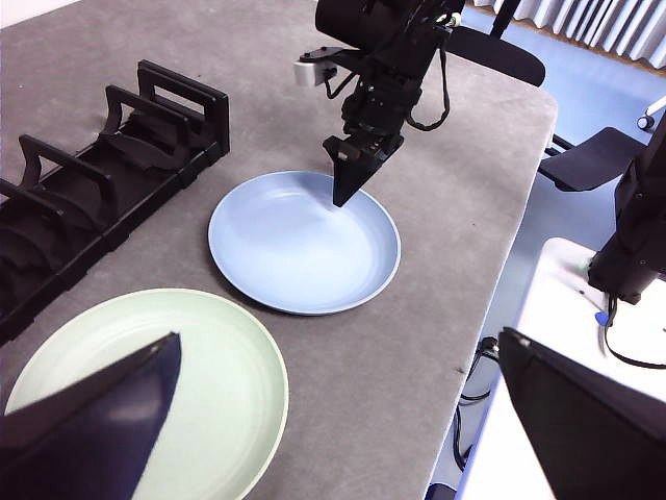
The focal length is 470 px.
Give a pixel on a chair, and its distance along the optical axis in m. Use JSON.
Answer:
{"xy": [593, 156], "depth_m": 1.374}

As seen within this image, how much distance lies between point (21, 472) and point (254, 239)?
45.0cm

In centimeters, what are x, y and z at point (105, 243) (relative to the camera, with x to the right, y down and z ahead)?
(-22.8, -0.7, 46.0)

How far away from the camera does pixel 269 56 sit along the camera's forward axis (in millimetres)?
775

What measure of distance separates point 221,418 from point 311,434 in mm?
322

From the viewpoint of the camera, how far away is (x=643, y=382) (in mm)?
462

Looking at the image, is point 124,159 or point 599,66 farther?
point 599,66

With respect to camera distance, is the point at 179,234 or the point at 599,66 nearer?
the point at 179,234

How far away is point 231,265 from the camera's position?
474mm

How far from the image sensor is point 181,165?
53.3cm

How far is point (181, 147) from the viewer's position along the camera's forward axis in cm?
53.1

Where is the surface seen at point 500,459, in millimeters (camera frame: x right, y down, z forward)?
(18, 24, 54)

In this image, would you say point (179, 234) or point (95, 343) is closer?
point (95, 343)

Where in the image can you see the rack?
[94, 189]

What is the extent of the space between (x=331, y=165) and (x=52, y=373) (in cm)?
38.7

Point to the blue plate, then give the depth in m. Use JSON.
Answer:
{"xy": [291, 250], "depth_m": 0.507}

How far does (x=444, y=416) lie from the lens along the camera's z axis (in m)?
0.41

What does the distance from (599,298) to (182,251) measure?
45.3cm

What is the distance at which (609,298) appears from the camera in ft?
1.72

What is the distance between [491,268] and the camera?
0.54 metres

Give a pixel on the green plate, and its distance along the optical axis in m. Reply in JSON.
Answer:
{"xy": [218, 384], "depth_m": 0.394}
